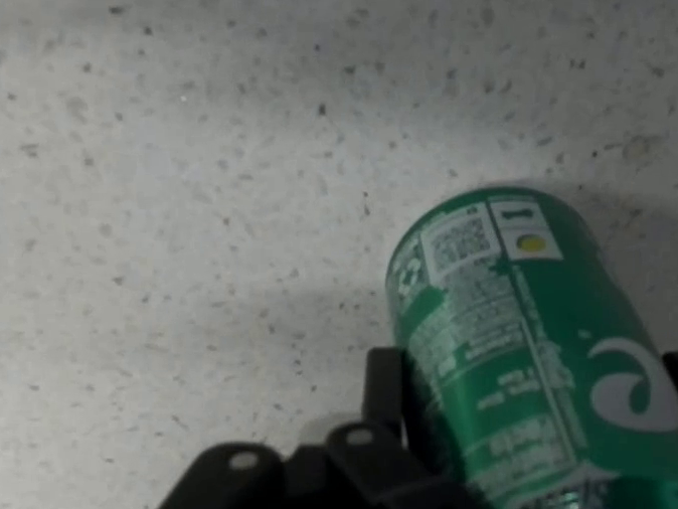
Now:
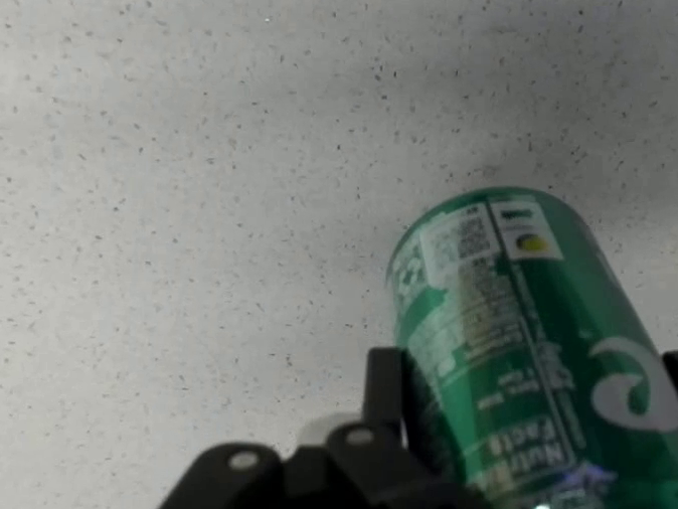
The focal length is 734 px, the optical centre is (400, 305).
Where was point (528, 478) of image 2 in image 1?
moved
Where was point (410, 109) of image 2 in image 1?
[485, 15]
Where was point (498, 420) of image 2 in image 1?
moved
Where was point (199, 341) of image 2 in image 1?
[69, 485]
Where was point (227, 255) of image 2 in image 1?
[101, 337]
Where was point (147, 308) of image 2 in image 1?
out of view
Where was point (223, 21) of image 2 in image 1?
out of view
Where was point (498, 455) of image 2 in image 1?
moved
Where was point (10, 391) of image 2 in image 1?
out of view
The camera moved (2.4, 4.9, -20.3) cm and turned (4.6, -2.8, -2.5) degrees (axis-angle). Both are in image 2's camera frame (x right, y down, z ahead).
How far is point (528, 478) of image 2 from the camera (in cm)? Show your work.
Match in image 1: it moved, so can't triangulate
Estimated depth ≈ 12.2 cm
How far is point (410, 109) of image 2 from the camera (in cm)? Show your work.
Match in image 1: (485, 15)
Lens distortion: small
Without the rotation = (485, 15) rotated by (-4.6, 2.8, 2.5) degrees = (530, 84)
Parallax in x = 530 - 410 = 120 px
Pixels from centre = 530 - 400 = 130 px
Depth = (focal length · move right - pixels from centre · move ahead) / parallax = (734 · 2.4 - 130 · (-20.3)) / 120 = (1761.6 - (-2639)) / 120 = 4400.6 / 120 = 36.7 cm
